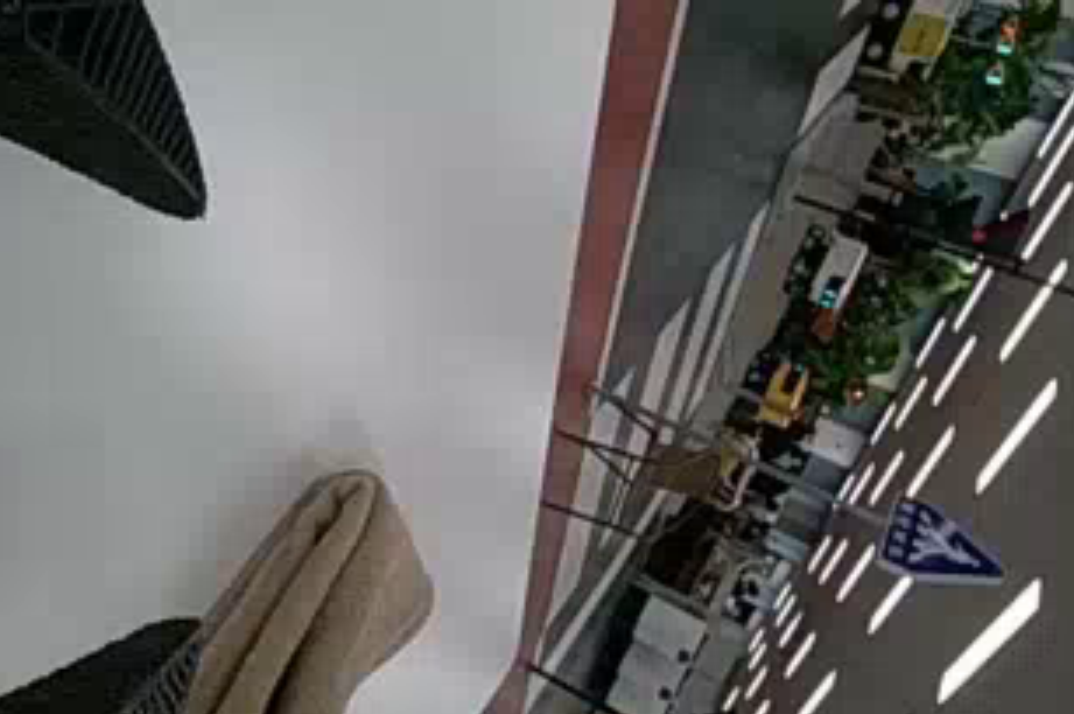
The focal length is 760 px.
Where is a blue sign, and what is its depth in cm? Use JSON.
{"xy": [928, 551], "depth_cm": 316.3}
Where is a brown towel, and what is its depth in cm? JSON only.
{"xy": [323, 607], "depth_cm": 40.5}
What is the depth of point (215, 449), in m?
0.32
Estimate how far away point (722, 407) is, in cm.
781.4
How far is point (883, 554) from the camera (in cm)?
313.2
